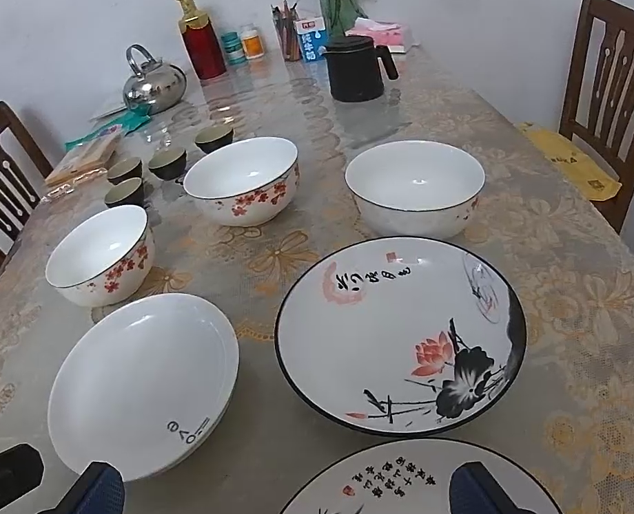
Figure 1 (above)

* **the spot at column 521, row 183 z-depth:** 45.3 centimeters
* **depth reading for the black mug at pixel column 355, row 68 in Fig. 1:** 65.9 centimeters
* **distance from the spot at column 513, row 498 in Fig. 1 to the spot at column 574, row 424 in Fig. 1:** 8.6 centimeters
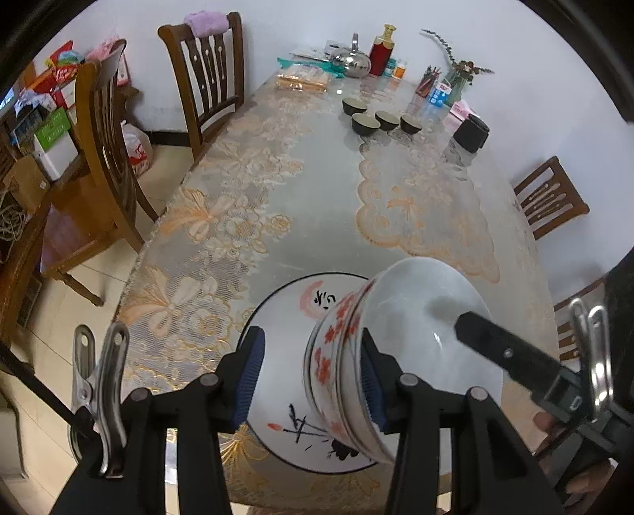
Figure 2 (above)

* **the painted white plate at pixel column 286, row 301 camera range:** 20.8 centimeters
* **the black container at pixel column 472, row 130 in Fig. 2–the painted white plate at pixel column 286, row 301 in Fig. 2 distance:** 73.7 centimeters
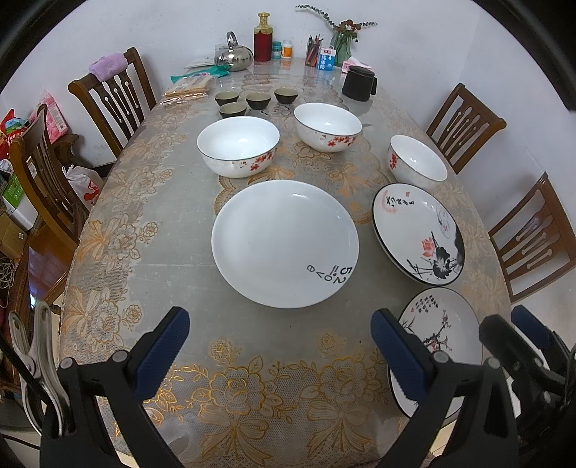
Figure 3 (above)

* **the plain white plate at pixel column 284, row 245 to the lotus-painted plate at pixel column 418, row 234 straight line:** 21.3 centimeters
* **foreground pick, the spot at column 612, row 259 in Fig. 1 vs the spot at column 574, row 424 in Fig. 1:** The spot at column 574, row 424 in Fig. 1
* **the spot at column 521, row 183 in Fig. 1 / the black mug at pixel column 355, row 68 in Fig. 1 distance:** 34.7 centimeters
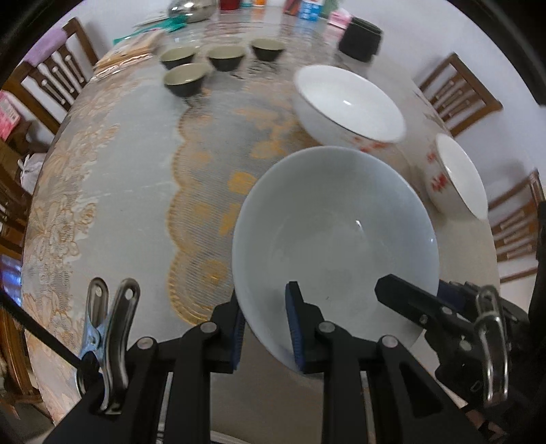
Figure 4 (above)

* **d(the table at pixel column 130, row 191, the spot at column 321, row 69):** 25.0 centimeters
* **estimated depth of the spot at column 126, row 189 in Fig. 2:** 61.8 centimeters
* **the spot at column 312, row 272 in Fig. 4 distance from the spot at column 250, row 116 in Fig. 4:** 19.1 centimeters
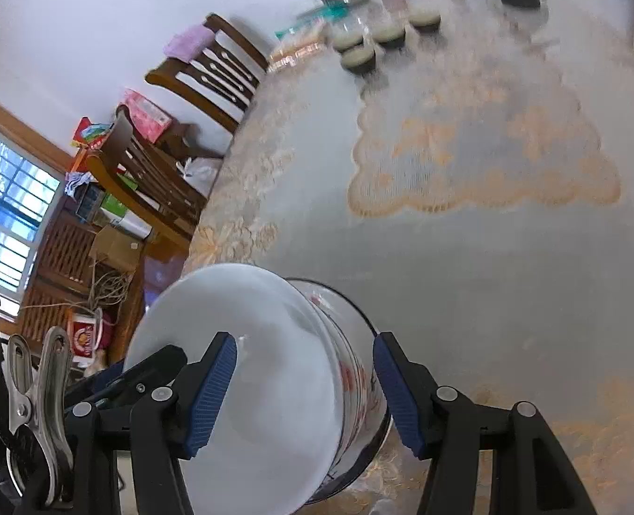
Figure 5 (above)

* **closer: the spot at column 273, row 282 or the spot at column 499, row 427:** The spot at column 499, row 427
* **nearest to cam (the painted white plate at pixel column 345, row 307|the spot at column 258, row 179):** The painted white plate at pixel column 345, row 307
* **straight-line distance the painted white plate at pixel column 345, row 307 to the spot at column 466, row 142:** 21.5 centimeters
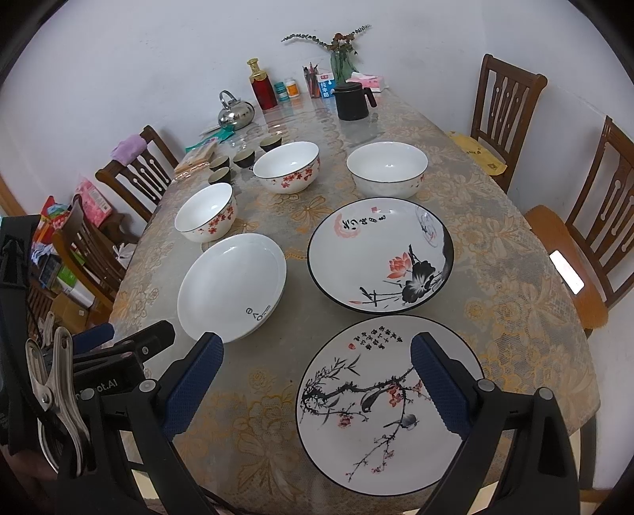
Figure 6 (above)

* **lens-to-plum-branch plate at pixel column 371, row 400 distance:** 20.8 centimeters
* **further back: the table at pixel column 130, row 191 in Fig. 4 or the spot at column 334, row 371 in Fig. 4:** The table at pixel column 130, row 191 in Fig. 4
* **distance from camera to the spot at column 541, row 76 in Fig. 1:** 116.7 centimeters
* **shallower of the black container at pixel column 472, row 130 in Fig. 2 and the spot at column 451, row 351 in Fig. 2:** The spot at column 451, row 351 in Fig. 2
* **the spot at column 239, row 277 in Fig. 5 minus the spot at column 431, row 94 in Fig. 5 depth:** -16.8 centimeters
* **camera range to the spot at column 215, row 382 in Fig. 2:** 7.4 centimeters
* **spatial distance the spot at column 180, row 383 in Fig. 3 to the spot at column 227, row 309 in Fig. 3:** 10.7 centimeters
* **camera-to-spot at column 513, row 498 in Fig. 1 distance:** 18.9 centimeters
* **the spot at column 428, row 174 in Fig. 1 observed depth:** 41.8 centimeters
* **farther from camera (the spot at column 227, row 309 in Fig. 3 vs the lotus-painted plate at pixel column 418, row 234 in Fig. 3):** The lotus-painted plate at pixel column 418, row 234 in Fig. 3
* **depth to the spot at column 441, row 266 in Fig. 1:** 34.4 centimeters
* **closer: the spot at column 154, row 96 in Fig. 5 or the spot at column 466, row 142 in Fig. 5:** The spot at column 466, row 142 in Fig. 5
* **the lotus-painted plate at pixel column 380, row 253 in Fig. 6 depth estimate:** 30.9 centimeters
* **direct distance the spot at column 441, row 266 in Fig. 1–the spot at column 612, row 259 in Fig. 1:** 18.7 centimeters
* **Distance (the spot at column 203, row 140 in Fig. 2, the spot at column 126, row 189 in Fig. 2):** 38.2 centimeters
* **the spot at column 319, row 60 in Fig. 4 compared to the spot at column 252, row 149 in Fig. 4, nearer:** The spot at column 252, row 149 in Fig. 4
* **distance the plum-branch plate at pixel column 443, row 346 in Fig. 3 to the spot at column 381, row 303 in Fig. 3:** 11.7 centimeters
